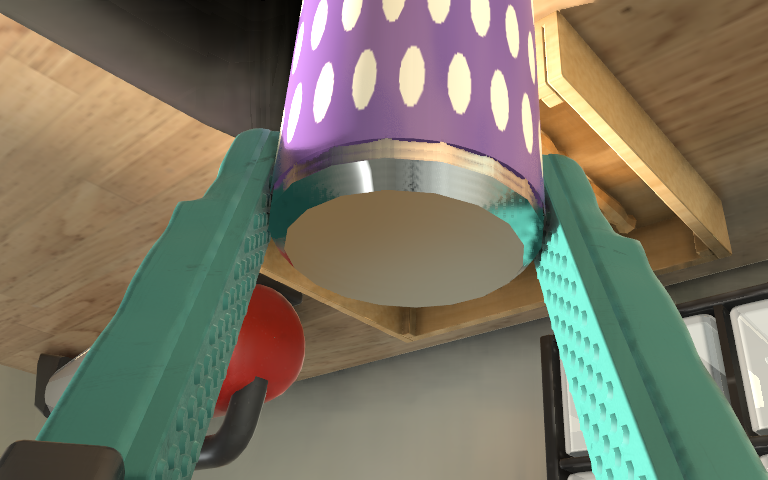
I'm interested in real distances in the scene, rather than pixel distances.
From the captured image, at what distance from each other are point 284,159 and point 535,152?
5.0 centimetres

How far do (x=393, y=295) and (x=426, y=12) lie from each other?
0.204 feet

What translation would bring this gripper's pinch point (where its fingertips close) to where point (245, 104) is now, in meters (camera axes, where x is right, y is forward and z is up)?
(-0.066, 0.142, 0.044)

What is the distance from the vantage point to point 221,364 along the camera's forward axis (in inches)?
4.35

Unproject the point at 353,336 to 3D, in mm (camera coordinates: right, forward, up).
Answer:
(-30, 686, -94)

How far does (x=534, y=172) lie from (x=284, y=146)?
0.163ft

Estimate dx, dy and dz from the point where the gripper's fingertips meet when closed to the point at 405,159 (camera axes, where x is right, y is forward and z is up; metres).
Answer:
(-0.002, -0.045, -0.002)

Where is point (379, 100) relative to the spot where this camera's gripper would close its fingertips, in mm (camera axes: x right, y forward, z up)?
(-6, -38, 10)

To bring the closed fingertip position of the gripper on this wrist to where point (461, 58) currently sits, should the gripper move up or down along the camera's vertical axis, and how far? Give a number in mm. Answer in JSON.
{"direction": "up", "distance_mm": 19}

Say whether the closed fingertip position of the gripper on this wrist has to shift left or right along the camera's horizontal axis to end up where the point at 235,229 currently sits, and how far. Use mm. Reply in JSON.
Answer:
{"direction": "left", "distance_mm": 31}

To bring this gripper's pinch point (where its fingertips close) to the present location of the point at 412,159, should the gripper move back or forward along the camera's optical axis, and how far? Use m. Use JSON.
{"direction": "back", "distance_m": 0.045}

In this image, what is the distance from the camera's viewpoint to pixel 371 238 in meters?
0.140

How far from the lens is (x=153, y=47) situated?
0.287 m

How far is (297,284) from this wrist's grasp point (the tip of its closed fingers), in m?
0.342

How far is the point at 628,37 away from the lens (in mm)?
334

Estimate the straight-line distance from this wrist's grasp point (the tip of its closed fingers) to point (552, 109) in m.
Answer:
0.228

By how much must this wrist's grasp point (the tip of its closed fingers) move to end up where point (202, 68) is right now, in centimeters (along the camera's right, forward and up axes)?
(-8.3, 13.3, 5.8)

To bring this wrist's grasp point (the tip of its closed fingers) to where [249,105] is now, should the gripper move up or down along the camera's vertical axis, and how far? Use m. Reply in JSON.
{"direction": "up", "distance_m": 0.044}

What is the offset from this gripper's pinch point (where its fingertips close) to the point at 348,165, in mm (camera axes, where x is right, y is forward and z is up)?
(-12, -43, -2)

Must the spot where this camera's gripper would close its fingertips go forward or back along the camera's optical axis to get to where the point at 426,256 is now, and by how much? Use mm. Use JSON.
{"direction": "back", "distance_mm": 23}
